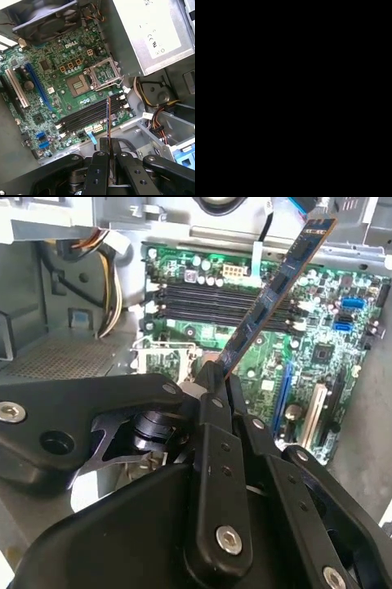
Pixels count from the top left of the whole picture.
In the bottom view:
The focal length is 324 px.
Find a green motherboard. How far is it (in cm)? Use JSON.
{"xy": [330, 360], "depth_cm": 35.9}
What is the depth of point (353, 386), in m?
0.374
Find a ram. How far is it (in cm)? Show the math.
Pixel: (274, 287)
Opposite edges: (222, 366), (325, 218)
Apparent size = √((325 − 222)² + (366 − 218)²) = 180 px
Actual size ≈ 8.0 cm
Depth = focal length × actual size / apparent size = 324 × 8.0 / 180 = 14.4 cm
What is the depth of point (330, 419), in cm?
38.9
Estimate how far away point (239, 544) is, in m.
0.063
